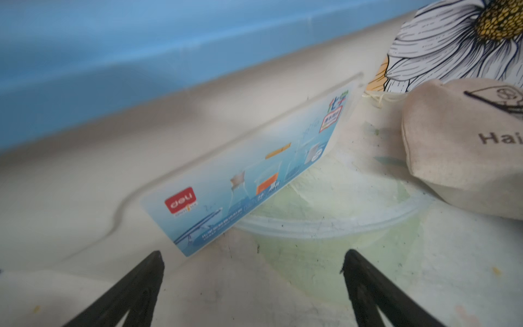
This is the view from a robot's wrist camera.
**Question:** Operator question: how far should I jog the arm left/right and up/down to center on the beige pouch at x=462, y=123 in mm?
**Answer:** Right: 217mm and up: 32mm.

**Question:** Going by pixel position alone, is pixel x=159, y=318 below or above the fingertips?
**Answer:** Below.

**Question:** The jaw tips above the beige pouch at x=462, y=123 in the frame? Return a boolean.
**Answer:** False.

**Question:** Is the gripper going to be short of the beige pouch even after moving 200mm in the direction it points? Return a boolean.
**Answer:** False

